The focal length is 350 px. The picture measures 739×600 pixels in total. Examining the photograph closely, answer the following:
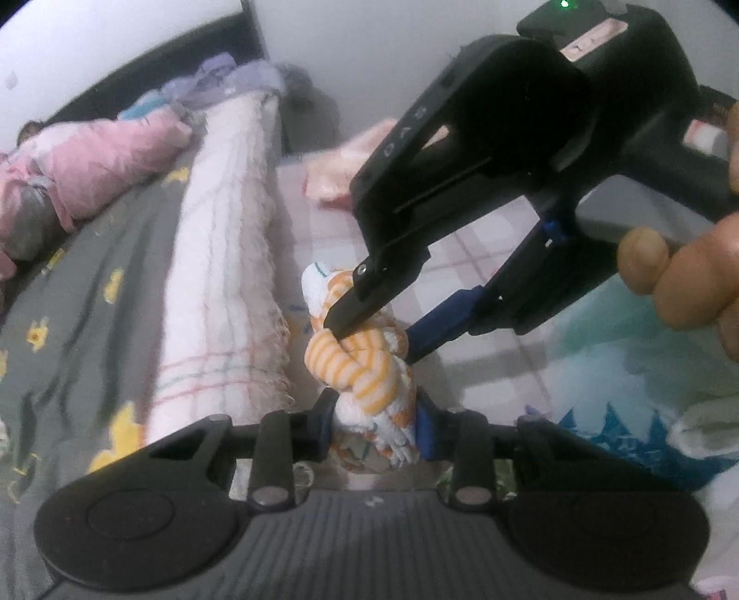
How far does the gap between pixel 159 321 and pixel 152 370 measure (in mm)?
45

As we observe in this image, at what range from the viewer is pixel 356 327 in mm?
140

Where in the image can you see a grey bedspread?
[78,300]

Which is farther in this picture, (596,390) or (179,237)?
(179,237)

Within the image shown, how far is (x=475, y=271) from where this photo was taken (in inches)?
10.74

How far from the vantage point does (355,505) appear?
0.057 m

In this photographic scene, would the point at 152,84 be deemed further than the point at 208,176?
Yes

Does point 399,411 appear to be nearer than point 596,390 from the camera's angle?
Yes

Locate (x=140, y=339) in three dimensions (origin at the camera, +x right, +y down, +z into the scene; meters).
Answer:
(-0.158, 0.019, 0.191)

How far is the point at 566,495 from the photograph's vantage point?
0.054 m

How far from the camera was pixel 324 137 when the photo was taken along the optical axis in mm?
1672

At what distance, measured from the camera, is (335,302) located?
5.80 inches

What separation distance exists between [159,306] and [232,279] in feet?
0.205

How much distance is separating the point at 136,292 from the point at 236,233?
0.330 ft

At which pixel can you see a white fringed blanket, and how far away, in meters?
[221,286], 0.209 meters

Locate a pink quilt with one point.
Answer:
(93, 156)

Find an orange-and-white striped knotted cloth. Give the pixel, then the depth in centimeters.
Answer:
(364, 364), 12.8 centimeters

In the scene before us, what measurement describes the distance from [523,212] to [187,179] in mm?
462

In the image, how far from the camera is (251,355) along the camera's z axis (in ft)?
0.596

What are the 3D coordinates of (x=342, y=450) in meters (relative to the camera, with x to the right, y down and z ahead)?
(-0.013, 0.053, 0.124)

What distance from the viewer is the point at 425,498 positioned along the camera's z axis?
59 mm

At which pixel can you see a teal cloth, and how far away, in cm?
(647,393), 12.6 cm
